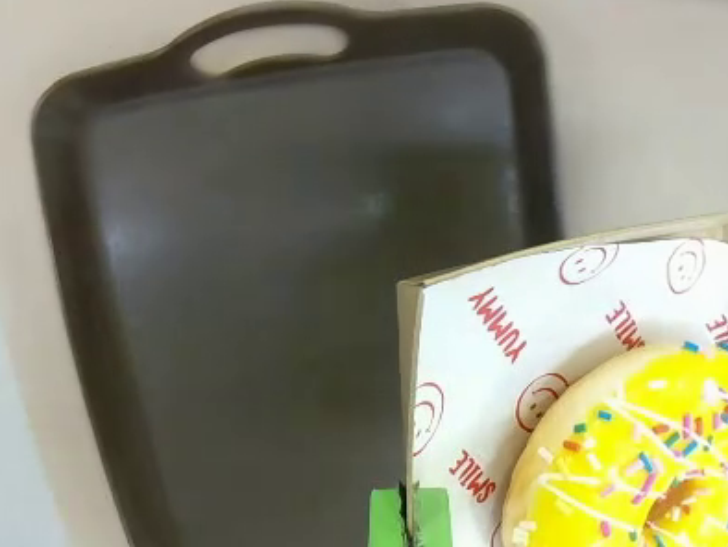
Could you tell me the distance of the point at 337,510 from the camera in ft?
1.326

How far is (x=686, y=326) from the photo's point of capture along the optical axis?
16.2cm

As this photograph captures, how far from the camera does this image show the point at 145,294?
1.276 ft

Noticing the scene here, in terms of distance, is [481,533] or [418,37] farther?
[418,37]

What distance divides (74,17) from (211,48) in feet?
0.316

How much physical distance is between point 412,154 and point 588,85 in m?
0.105

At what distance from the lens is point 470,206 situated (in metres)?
0.361

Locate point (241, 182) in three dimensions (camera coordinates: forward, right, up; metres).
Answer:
(0.371, -0.069, 0.052)

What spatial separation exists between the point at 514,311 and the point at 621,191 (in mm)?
246

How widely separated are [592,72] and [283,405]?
0.262 meters

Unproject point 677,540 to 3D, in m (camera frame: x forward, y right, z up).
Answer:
(0.158, 0.085, -0.072)

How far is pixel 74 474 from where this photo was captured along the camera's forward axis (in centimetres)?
42.1

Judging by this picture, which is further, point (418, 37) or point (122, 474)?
point (122, 474)

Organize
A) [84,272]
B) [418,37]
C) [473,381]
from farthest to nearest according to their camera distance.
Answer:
[84,272] → [418,37] → [473,381]

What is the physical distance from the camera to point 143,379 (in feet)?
1.311

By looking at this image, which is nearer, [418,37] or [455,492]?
[455,492]

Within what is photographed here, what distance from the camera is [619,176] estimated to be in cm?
35.4

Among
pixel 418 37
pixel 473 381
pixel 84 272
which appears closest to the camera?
pixel 473 381

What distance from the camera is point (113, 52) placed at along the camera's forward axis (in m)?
0.365

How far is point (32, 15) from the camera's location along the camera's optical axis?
1.197 ft

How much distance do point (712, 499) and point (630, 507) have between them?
1.15 inches

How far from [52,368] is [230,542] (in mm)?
165

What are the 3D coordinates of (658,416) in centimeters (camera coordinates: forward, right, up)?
(15.1, 7.2, -3.5)
